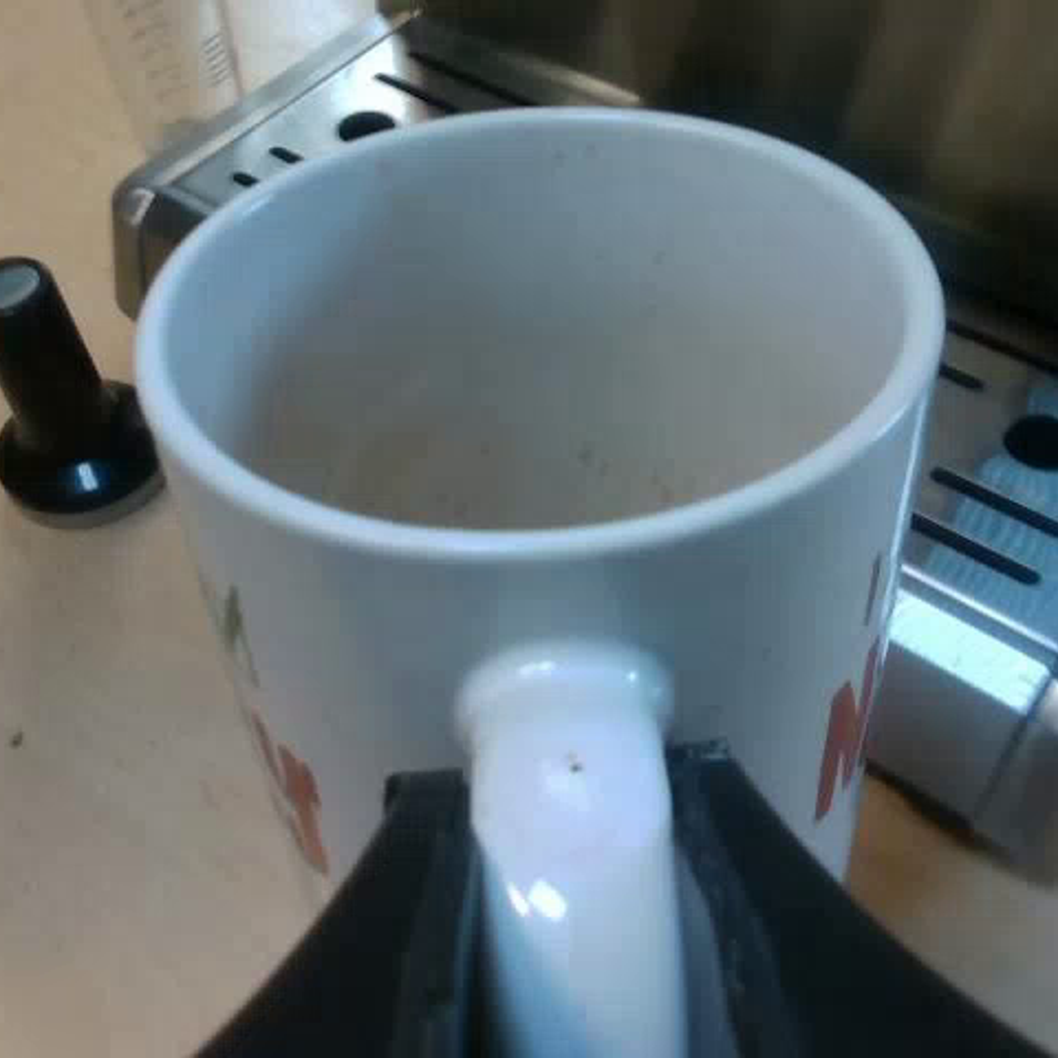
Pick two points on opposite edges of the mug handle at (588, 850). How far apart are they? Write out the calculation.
True size ≈ 1.4 cm
Edges: (481, 856), (672, 847)
Apparent size = √((672 − 481)² + (856 − 847)²) = 191 px
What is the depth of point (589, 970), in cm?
9.2
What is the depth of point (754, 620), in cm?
12.8
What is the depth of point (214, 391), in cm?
15.1
